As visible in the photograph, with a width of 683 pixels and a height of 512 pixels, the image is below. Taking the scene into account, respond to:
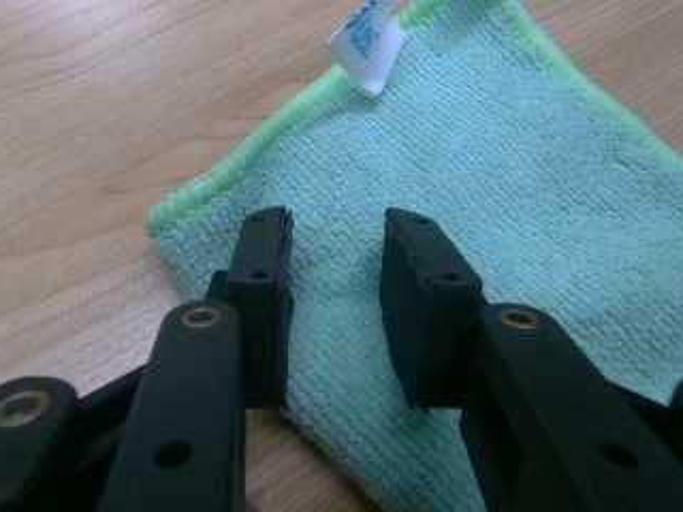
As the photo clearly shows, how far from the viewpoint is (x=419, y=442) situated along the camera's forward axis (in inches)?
3.56

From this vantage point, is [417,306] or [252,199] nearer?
[417,306]

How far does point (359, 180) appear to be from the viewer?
11.4 centimetres

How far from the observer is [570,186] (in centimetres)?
12.5

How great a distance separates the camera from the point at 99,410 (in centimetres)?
6.2

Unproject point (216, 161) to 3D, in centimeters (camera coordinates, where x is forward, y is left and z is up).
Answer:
(11.9, 3.3, 2.5)

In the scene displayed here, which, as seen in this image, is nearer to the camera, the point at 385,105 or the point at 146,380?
the point at 146,380

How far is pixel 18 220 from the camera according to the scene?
0.348 ft

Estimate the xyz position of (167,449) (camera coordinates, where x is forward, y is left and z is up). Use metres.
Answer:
(0.050, 0.020, -0.022)

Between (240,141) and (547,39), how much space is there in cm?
10.1

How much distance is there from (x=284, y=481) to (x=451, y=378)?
0.141 ft

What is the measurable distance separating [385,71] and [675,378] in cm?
9.9

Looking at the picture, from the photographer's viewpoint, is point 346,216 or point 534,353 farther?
point 346,216

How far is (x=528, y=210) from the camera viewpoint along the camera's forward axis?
119 mm

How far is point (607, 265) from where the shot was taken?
113mm

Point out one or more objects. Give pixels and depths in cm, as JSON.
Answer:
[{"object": "cloth", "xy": [513, 201], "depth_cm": 11.9}, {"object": "small white label", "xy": [368, 43], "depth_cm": 11.6}]

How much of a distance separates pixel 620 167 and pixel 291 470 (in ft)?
0.374

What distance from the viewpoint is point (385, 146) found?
0.396 feet
